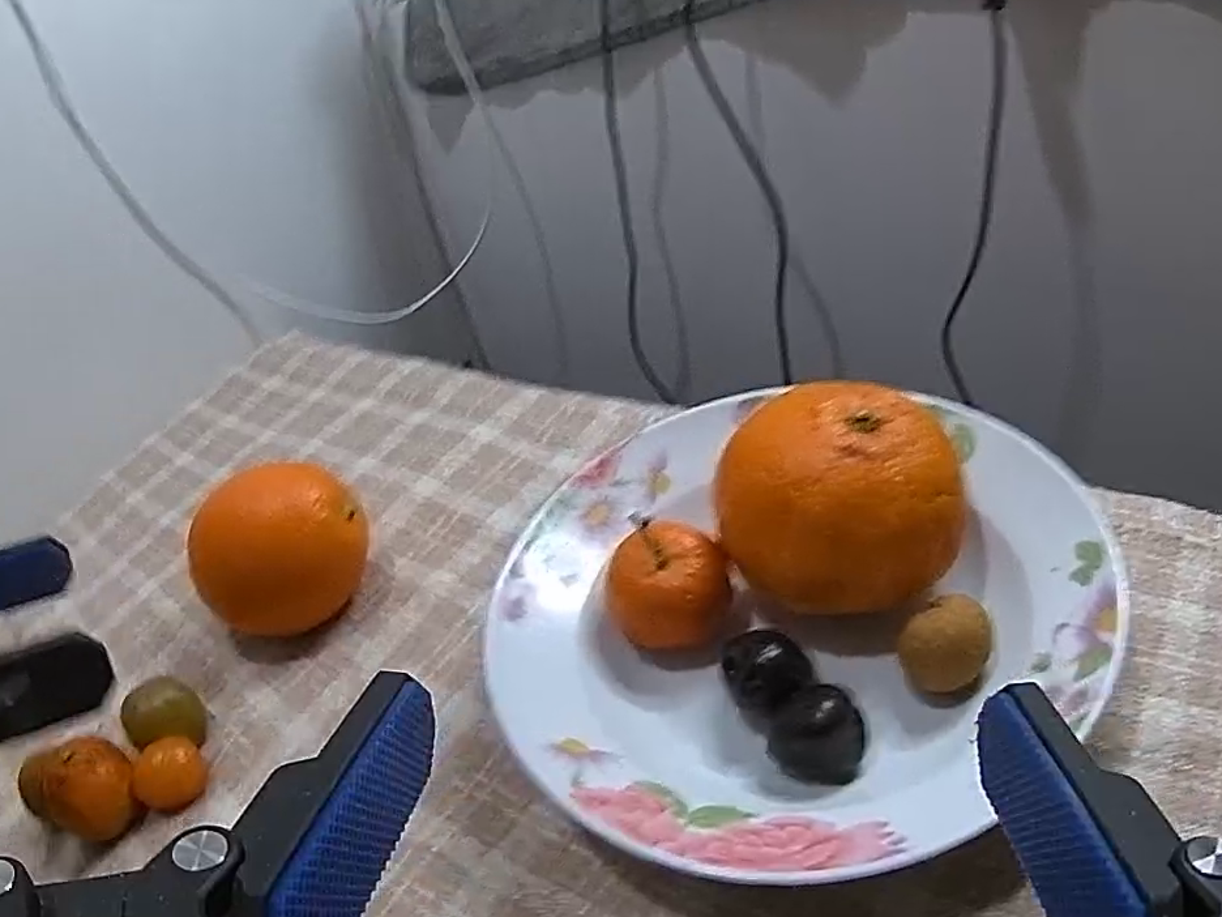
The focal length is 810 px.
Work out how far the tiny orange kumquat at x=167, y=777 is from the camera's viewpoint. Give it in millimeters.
Estimated at 208 mm.
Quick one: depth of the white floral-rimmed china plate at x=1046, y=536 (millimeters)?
It's roughly 219 mm from the lens.
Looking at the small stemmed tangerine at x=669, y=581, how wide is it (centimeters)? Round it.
My estimate is 4 cm.
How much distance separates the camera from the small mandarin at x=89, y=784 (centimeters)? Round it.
Approximately 20 cm.
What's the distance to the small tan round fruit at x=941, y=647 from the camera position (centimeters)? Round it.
About 20 cm from the camera.
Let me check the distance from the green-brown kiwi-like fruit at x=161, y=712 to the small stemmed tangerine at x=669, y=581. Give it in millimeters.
Roughly 189 mm.
